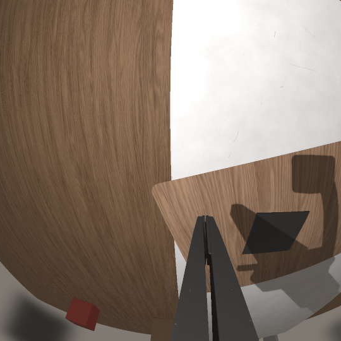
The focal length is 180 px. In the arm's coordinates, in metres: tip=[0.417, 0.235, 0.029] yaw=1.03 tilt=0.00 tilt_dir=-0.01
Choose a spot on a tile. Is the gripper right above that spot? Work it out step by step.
Tile: at (274, 231)
Where the gripper would land: (201, 173)
Gap right in the picture ≈ 0.120 m
Gap up in the picture ≈ -0.101 m
Picture right, in the arm's axes = (cos(yaw), sin(yaw)) = (cos(1.03), sin(1.03)) = (0.515, 0.857)
Picture up, in the arm's axes = (-sin(yaw), cos(yaw)) = (-0.857, 0.515)
Move = gap right × picture right + gap up × picture up = 0.120 × (0.515, 0.857) + (-0.101) × (-0.857, 0.515) = (0.148, 0.051) m
New position = tip + move = (0.417, 0.235) + (0.148, 0.051) = (0.565, 0.286) m
Distance to move = √(0.148² + 0.051²) = 0.157 m
Lined up (within 0.02 m)? 0.157 ≥ 0.02, so no
